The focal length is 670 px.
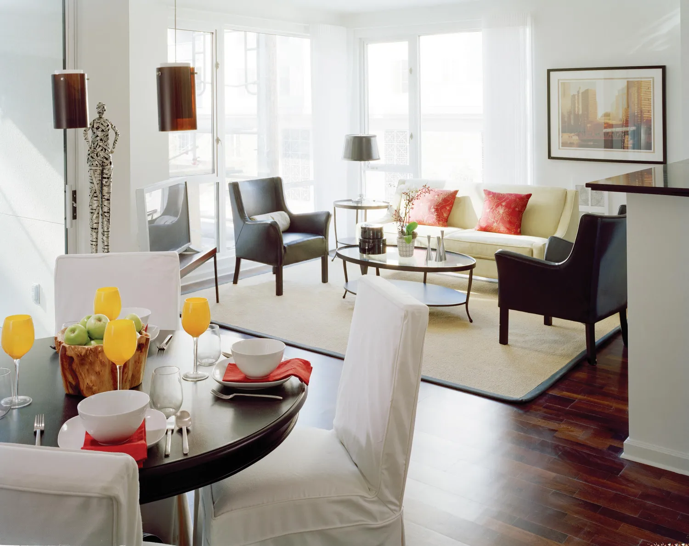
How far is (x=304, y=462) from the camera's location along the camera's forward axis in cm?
191

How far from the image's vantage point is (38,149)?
382 cm

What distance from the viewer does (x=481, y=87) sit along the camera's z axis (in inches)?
284

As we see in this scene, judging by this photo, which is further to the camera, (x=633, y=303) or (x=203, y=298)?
(x=633, y=303)

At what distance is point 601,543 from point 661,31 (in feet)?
16.6

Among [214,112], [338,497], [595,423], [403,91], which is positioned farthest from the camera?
[403,91]

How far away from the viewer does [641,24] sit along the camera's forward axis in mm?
5988

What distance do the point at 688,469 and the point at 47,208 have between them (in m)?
3.56

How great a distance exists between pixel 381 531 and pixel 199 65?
5.48 m

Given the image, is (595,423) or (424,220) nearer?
(595,423)

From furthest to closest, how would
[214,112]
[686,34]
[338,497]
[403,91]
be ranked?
[403,91]
[214,112]
[686,34]
[338,497]

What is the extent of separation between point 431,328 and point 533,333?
0.73 m

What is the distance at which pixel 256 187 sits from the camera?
643 cm

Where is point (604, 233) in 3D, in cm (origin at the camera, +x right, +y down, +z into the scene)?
(152, -23, 390)

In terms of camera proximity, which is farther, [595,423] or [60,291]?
[595,423]

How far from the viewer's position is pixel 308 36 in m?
7.52

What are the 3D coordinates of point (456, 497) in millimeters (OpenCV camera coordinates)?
(447, 894, 2674)

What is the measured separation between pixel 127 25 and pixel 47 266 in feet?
4.78

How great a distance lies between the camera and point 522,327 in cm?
494

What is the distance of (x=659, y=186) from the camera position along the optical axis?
2.67 meters

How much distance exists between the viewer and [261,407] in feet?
5.69

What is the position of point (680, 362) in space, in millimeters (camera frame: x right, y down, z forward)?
(1407, 376, 2805)

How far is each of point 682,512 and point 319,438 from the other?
147 cm
